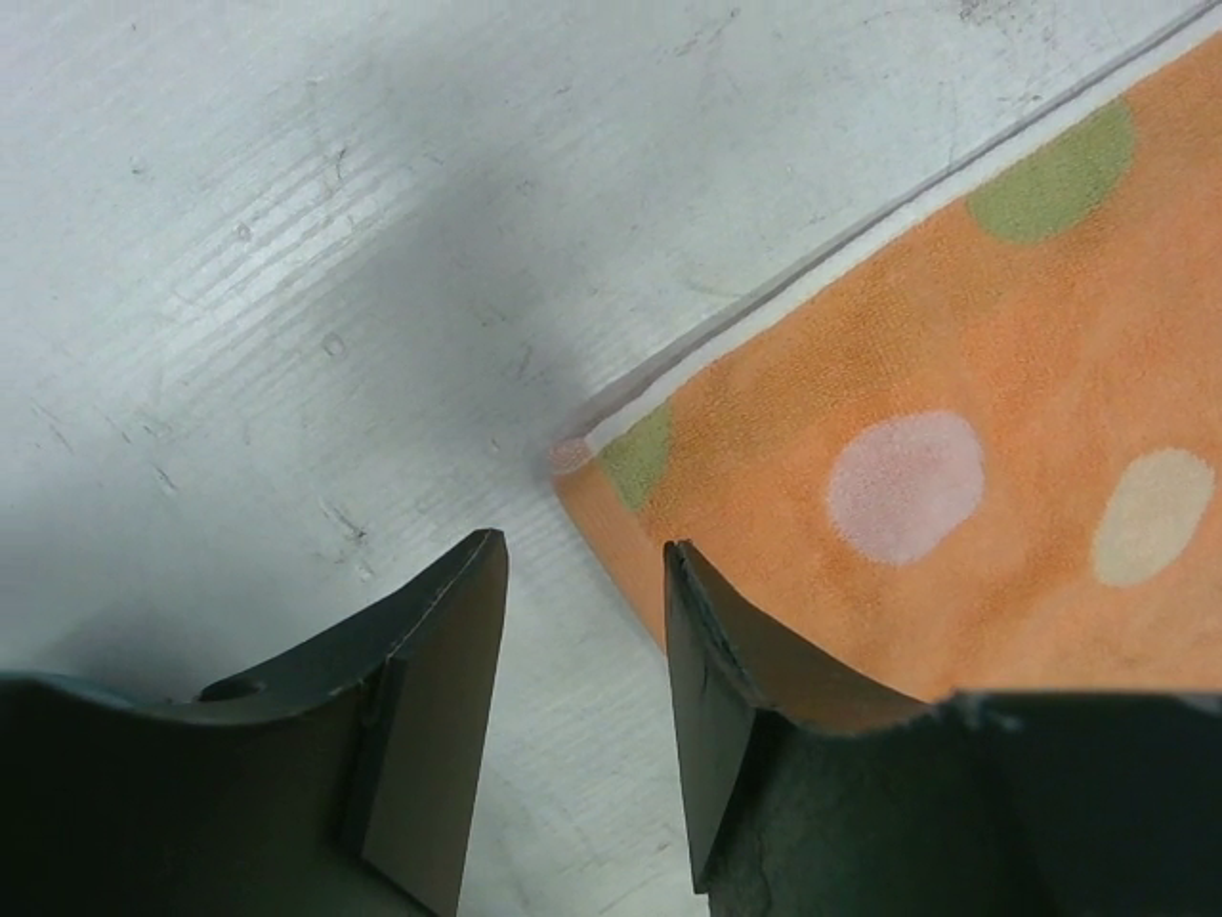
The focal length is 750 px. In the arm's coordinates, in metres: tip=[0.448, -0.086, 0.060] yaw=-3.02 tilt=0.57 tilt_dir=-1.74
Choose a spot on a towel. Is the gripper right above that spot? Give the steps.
Towel: pixel (944, 457)
Where the gripper would land: (558, 476)
Offset right in the picture: about 0.108 m
Offset up in the picture: about -0.001 m
Picture right, in the arm's axes = (cos(yaw), sin(yaw)) = (cos(-3.02), sin(-3.02)) = (-0.993, -0.121)
Picture up, in the arm's axes = (-sin(yaw), cos(yaw)) = (0.121, -0.993)
Move = offset right * picture right + offset up * picture up = 0.108 * (-0.993, -0.121) + (-0.001) * (0.121, -0.993) = (-0.107, -0.012) m
New position = tip + move = (0.448, -0.086) + (-0.107, -0.012) = (0.341, -0.098) m
Length of the move = sqrt((-0.107)^2 + (-0.012)^2) = 0.108 m
Lined up (within 0.02 m)? 0.108 >= 0.02, so no
